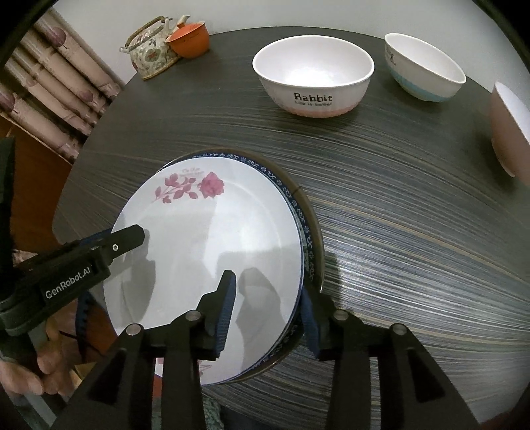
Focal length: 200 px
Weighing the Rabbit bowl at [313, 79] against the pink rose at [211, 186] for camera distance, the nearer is the pink rose.
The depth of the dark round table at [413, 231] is 14 centimeters.
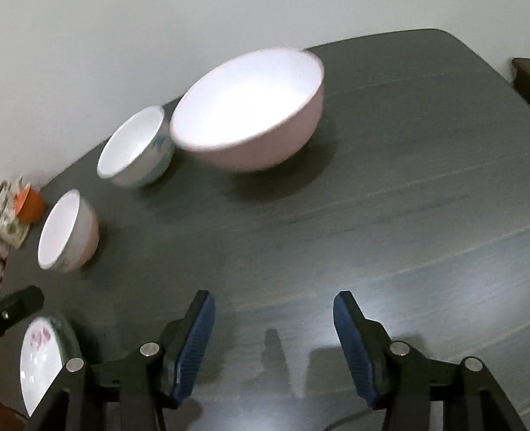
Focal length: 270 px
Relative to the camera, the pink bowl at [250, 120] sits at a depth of 30 centimeters.
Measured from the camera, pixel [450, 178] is 21 centimeters away.
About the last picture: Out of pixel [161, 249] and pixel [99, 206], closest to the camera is pixel [161, 249].
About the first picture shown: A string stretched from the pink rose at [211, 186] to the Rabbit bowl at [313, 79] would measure 18 centimeters.
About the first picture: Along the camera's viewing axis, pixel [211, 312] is 8 centimeters out.
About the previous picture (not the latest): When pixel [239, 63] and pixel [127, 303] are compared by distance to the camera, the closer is pixel [127, 303].
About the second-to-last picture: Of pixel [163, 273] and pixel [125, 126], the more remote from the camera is pixel [125, 126].
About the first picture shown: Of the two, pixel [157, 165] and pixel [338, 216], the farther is pixel [157, 165].
